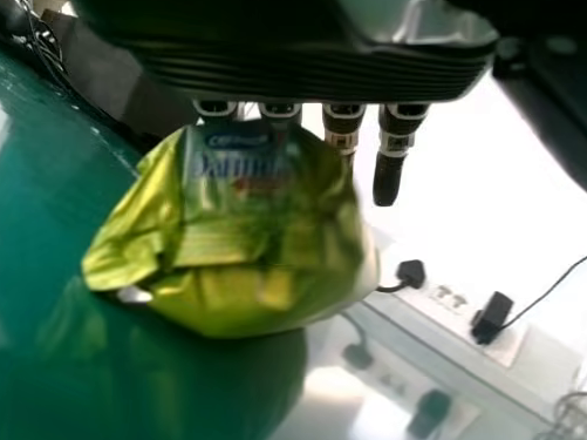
What's the distance to the spot at pixel (449,303) from the camera position, in centimetres?
Answer:
around 53.5 cm
What is the depth value of the spot at pixel (513,175), in centimetres?
Answer:
around 60.3 cm
Any idea how far the spot at pixel (470,224) is from the spot at pixel (557,376), in centimetres?
Answer:
around 22.9 cm
Checking: how far is the spot at pixel (526,252) from my camera right now, in centimetres?
Answer:
around 56.3 cm
